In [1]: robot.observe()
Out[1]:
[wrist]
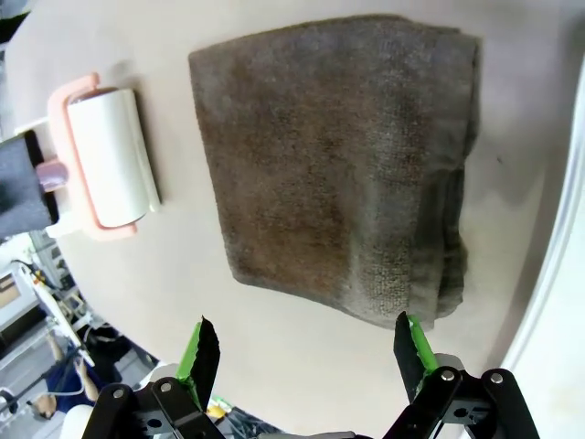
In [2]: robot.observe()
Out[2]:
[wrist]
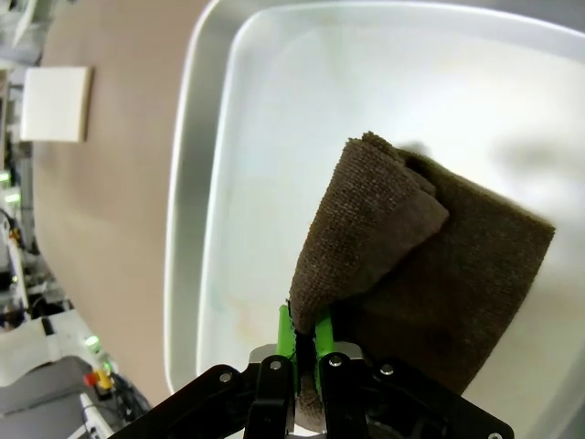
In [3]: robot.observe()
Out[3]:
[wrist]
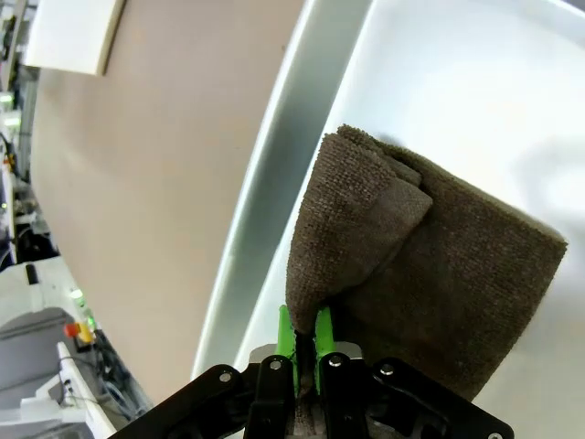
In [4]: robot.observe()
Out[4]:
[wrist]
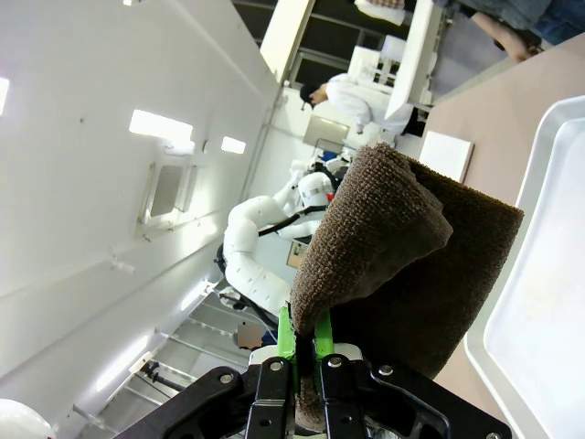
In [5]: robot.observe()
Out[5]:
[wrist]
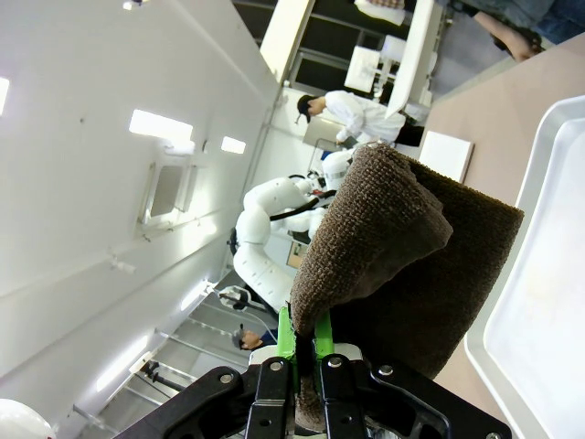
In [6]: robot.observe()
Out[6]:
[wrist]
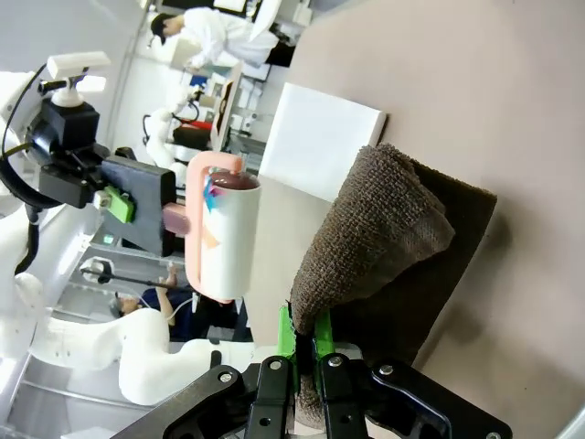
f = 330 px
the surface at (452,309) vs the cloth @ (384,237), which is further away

The surface at (452,309) is the more distant one.

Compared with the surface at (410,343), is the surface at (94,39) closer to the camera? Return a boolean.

false

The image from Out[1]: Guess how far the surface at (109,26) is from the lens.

About 8.6 inches.

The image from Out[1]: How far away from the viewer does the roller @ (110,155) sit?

About 8.7 inches.

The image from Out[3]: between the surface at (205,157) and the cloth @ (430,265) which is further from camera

The surface at (205,157) is the more distant one.

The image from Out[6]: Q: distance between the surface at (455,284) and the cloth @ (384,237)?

Roughly 2.9 inches.

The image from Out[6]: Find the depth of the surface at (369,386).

4.1 inches, roughly.

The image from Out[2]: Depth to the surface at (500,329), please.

I'd estimate 5.0 inches.

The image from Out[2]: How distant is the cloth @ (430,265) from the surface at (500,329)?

The distance is about 1.8 inches.

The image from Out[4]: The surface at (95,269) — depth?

It's roughly 90.7 inches from the lens.

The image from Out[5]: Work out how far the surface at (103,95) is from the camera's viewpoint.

I'd estimate 72.6 inches.

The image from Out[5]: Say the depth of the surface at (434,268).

Around 5.3 inches.

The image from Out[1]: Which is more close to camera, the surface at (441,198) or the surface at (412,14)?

The surface at (412,14) is closest.

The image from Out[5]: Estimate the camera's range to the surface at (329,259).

Depth: 4.6 inches.

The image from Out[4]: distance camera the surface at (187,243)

Depth: 159.6 inches.

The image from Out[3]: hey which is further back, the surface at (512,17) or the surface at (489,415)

The surface at (512,17) is further away.

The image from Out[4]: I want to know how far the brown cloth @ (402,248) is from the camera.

Estimated at 4.7 inches.

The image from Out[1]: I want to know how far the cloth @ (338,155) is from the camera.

Approximately 6.3 inches.

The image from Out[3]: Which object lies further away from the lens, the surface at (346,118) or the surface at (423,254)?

The surface at (346,118) is the more distant one.

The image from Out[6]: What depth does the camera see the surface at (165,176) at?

It's 11.0 inches away.

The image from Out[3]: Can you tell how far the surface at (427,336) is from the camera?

I'd estimate 4.9 inches.

